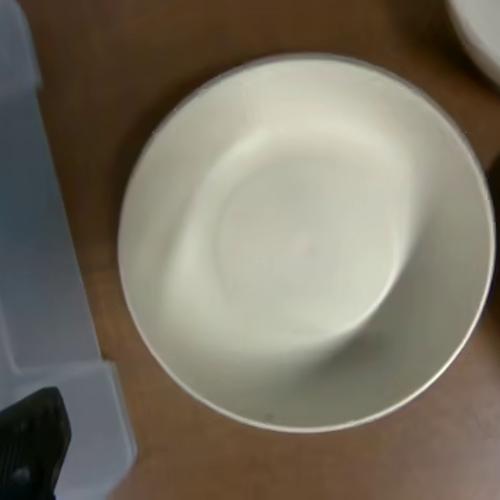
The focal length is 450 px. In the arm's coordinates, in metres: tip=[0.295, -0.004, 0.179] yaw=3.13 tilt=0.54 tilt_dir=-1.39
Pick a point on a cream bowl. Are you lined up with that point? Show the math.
Cream bowl: pixel (304, 239)
Spot straight below the gripper: (319, 334)
Error right in the image: about -0.009 m
Error up in the image: about 0.060 m
Image right, in the arm's axes = (cos(yaw), sin(yaw)) = (cos(3.13), sin(3.13)) = (-1.000, 0.012)
Image up, in the arm's axes = (-sin(yaw), cos(yaw)) = (-0.012, -1.000)
Move = error right * image right + error up * image up = -0.009 * (-1.000, 0.012) + 0.060 * (-0.012, -1.000) = (0.008, -0.060) m
New position = tip + move = (0.295, -0.004) + (0.008, -0.060) = (0.303, -0.064) m
Length of the move = sqrt(0.008^2 + (-0.060)^2) = 0.061 m
Lined up (within 0.02 m)? 0.061 >= 0.02, so no
